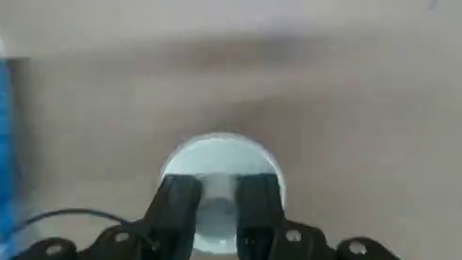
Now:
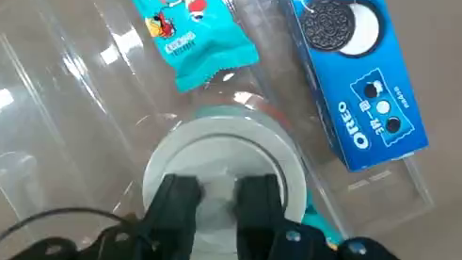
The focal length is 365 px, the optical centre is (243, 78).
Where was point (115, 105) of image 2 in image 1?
out of view
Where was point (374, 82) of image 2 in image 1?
out of view
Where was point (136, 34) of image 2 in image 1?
out of view
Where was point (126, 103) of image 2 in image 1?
out of view
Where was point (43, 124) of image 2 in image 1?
out of view
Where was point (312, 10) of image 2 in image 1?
out of view
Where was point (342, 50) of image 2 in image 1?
out of view
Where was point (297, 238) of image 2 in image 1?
on the gripper
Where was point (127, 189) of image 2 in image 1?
out of view
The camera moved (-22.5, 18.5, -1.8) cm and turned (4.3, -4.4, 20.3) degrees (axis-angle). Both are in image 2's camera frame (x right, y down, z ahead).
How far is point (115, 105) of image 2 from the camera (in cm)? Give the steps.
Match in image 1: out of view, so can't triangulate
Estimated depth ≈ 34.3 cm
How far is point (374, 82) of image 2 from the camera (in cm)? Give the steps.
Match in image 1: out of view, so can't triangulate
Estimated depth ≈ 25.5 cm
